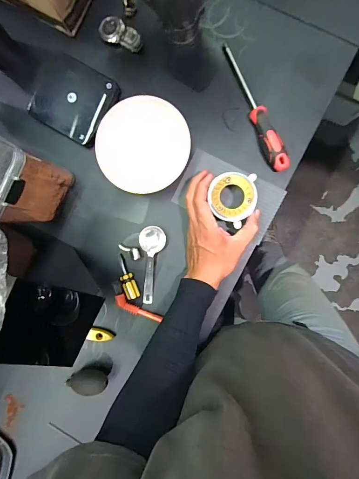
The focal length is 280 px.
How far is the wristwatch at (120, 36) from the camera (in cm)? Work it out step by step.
Edge pixels: (98, 27), (142, 43)
Real size parallel to the image plane ~ 7.7 cm
Apparent size = sqrt((142 - 98)**2 + (43 - 27)**2) = 47 px
Depth = focal length * real size / apparent size = 280 * 7.7 / 47 = 45.9 cm
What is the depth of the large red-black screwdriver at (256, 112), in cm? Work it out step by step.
Edge pixels: (222, 47), (283, 171)
Real size parallel to the image plane ~ 22.1 cm
Apparent size = sqrt((283 - 222)**2 + (171 - 47)**2) = 138 px
Depth = focal length * real size / apparent size = 280 * 22.1 / 138 = 44.8 cm
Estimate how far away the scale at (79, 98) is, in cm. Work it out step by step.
Edge pixels: (41, 53), (119, 97)
Real size parallel to the image plane ~ 15.4 cm
Apparent size = sqrt((119 - 41)**2 + (97 - 53)**2) = 90 px
Depth = focal length * real size / apparent size = 280 * 15.4 / 90 = 47.9 cm
